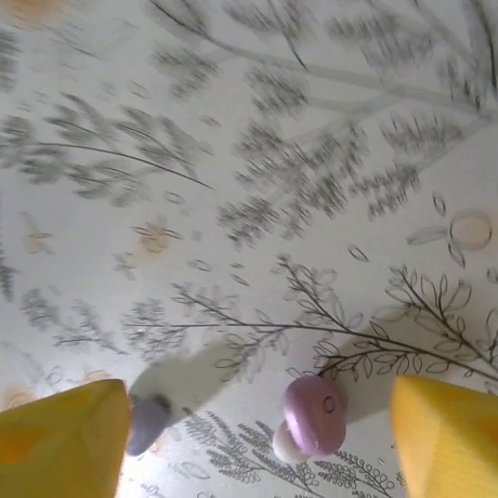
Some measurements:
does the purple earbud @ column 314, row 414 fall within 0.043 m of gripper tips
Yes

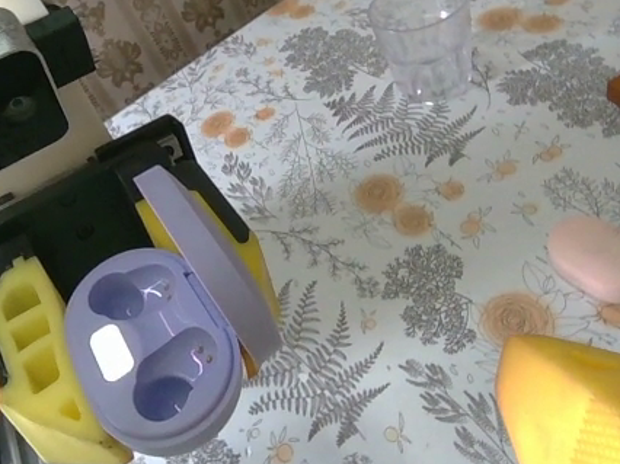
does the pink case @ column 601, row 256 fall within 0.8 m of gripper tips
Yes

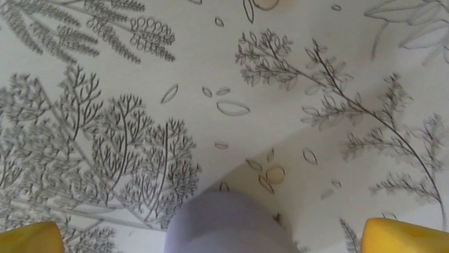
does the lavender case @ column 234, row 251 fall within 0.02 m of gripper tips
Yes

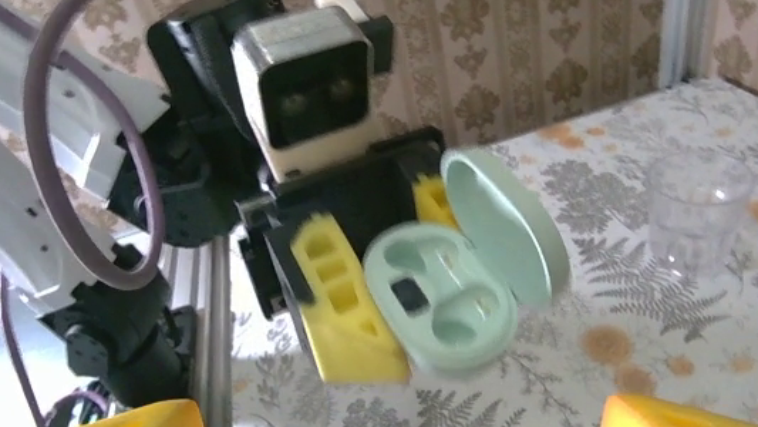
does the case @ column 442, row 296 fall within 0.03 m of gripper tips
No

